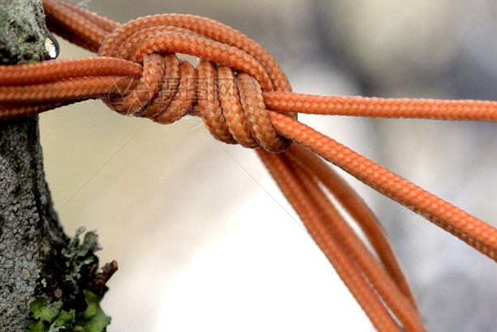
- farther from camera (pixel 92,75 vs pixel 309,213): pixel 309,213
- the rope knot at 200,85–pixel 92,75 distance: 1 inch
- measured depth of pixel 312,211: 7 inches
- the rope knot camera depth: 7 inches
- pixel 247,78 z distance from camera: 7 inches
